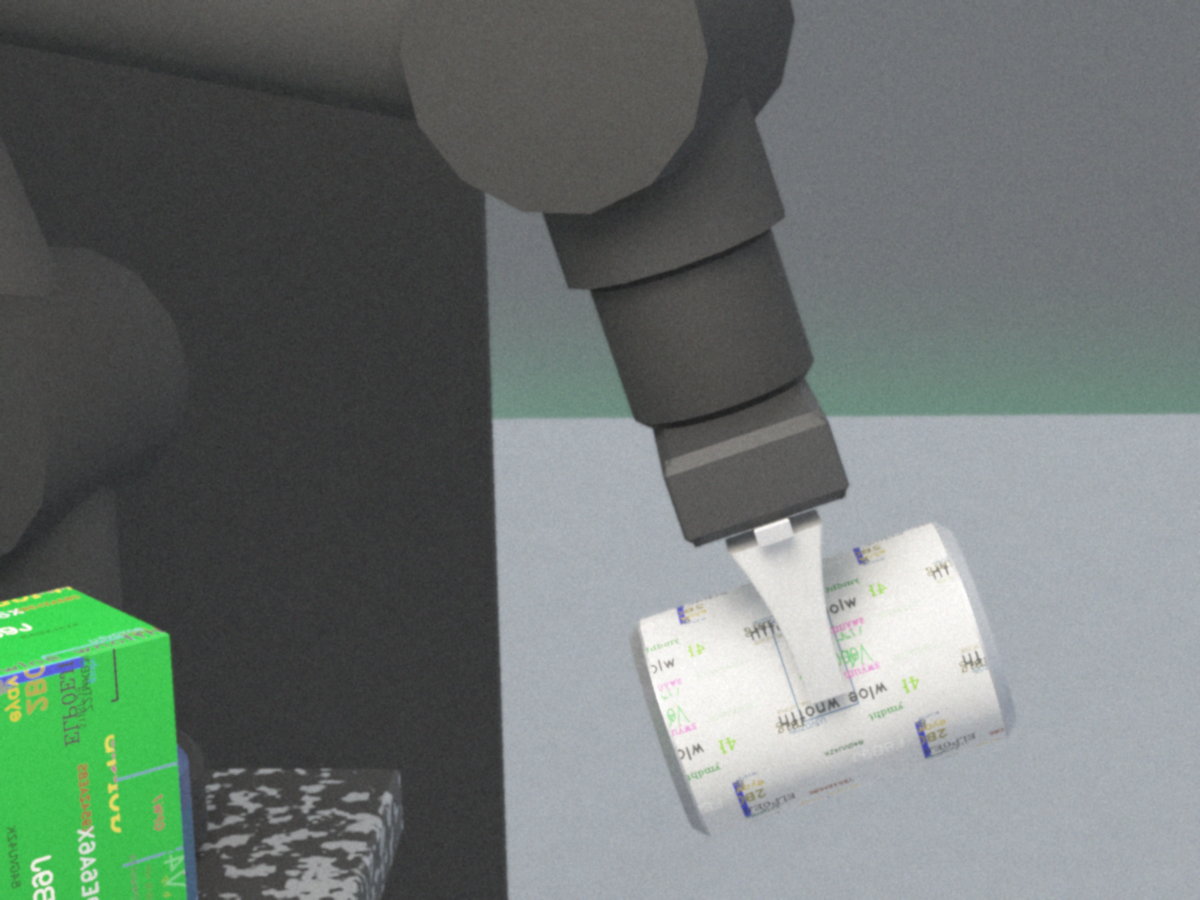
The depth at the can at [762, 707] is 0.8 metres.
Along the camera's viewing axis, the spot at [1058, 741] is 3.6 metres out.
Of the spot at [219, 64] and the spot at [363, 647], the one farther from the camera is the spot at [363, 647].
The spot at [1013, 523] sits 4.6 metres from the camera.
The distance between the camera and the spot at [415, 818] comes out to 1.4 metres.
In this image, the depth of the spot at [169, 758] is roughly 0.7 metres.
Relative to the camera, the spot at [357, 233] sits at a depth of 1.3 metres.
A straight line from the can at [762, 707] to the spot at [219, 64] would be 0.3 metres long.
